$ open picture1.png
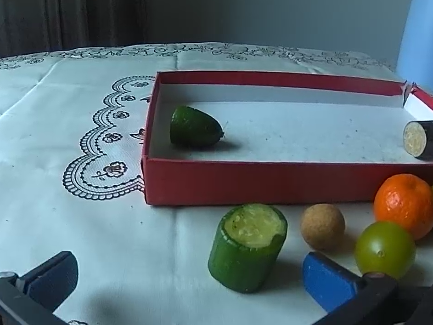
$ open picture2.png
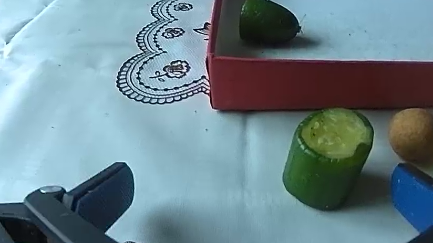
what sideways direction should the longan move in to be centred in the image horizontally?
left

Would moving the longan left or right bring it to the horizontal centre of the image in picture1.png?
left

